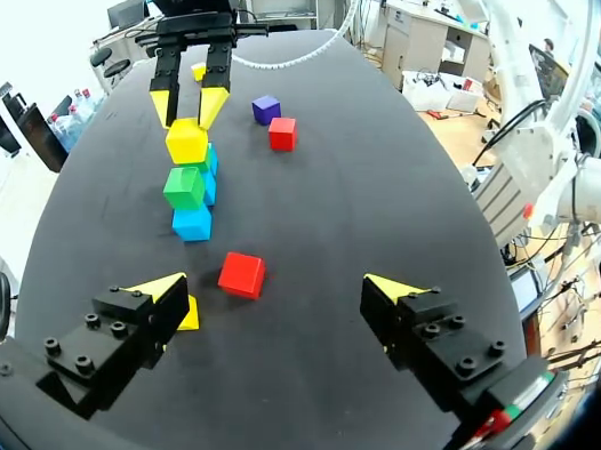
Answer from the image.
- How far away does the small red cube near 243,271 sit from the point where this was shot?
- 18.9 cm
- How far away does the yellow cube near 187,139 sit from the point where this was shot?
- 19.6 cm
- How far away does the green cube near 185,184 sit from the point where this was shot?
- 21.1 cm
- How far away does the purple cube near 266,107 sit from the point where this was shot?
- 32.5 cm
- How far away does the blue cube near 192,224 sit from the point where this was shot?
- 21.9 cm
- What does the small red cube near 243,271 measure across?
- 3.4 cm
